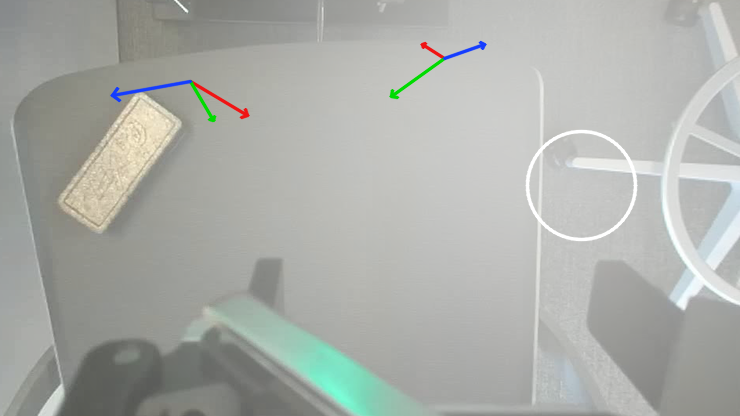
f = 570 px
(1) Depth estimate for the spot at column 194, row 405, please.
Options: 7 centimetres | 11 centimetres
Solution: 11 centimetres
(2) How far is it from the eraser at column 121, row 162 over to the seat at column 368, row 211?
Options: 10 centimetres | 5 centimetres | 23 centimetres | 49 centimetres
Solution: 23 centimetres
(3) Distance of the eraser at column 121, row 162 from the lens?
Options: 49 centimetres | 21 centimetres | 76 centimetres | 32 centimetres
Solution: 49 centimetres
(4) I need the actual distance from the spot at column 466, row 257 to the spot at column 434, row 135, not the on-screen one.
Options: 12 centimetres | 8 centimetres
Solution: 12 centimetres
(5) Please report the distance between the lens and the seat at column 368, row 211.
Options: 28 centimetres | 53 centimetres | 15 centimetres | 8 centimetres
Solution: 53 centimetres
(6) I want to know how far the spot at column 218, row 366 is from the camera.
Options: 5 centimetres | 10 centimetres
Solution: 10 centimetres
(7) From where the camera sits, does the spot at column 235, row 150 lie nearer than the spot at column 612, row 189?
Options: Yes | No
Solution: Yes
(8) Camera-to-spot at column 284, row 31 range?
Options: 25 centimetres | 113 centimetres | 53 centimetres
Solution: 113 centimetres
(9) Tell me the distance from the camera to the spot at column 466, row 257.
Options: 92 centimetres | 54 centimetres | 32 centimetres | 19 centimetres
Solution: 54 centimetres
